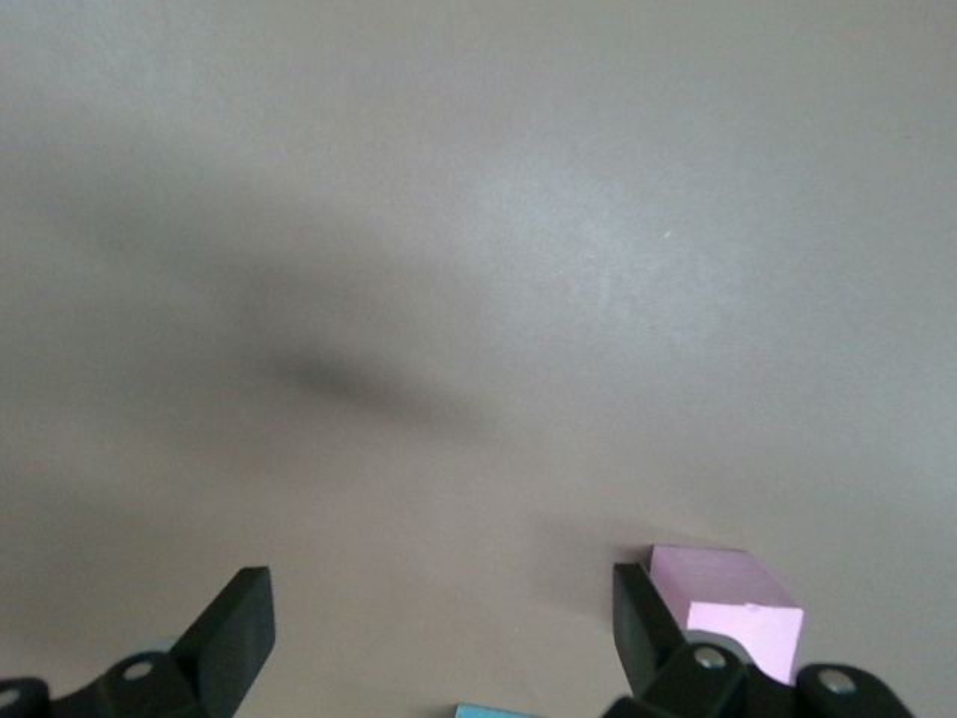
Please estimate how far the pink block lies ahead of the gripper tips along its pointing axis. [inches] No need to be exact. Leave out the unit.
Answer:
5
how much do i slide the jaws over and up or down so they're lined up on the pink block
[inches] No need to be exact.
Answer:
6 to the right, 3 down
